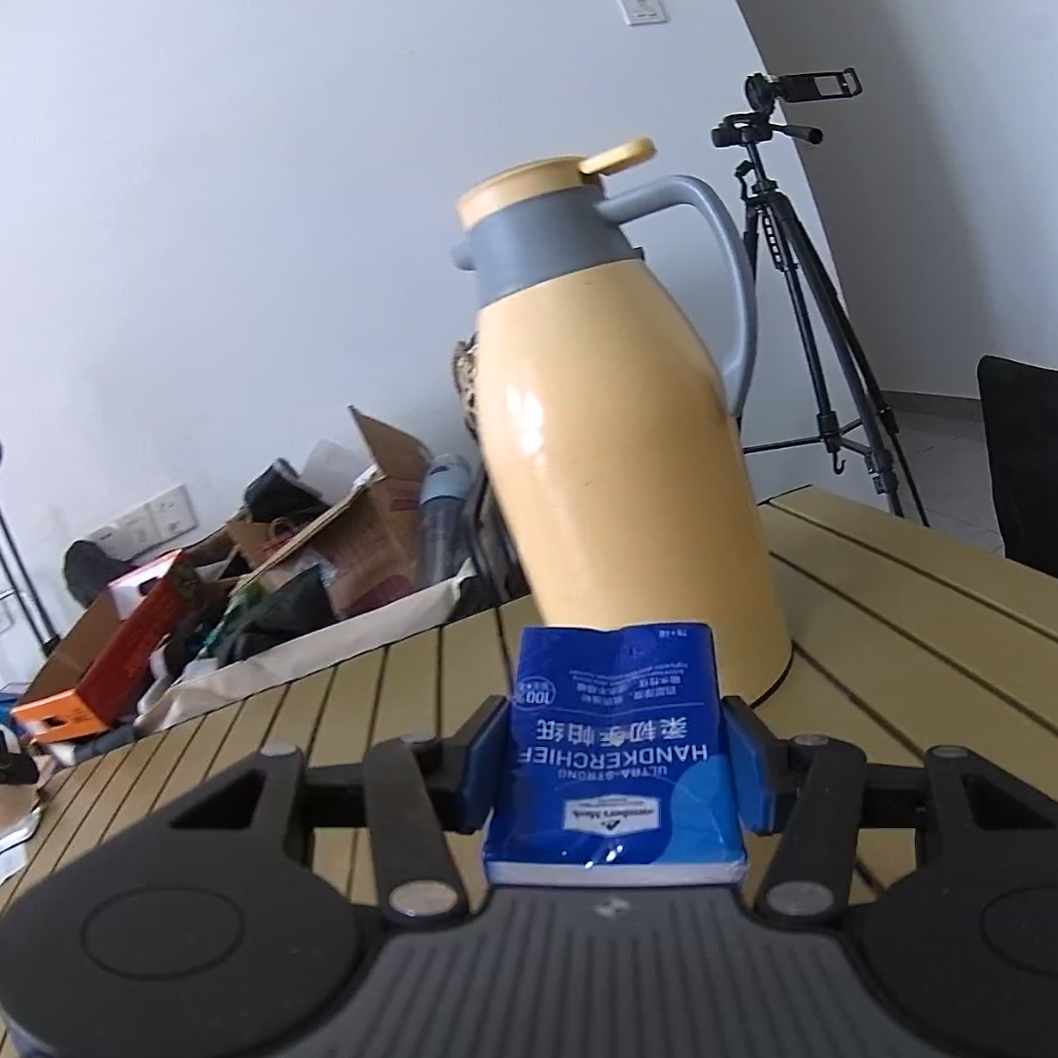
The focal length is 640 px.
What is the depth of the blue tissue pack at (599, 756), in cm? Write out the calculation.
Physical size ~ 4.1 cm
Edges: (505, 759), (726, 752)
Size in pixels = sqrt((726 - 505)**2 + (759 - 752)**2) = 221 px
Depth = focal length * physical size / size in pixels = 640 * 4.1 / 221 = 11.9 cm
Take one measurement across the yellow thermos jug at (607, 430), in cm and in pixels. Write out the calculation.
Physical size ~ 13.8 cm
Edges: (482, 448), (740, 413)
Size in pixels = sqrt((740 - 482)**2 + (448 - 413)**2) = 260 px
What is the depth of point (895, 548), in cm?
48.0
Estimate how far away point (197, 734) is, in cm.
55.5
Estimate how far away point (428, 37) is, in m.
0.917
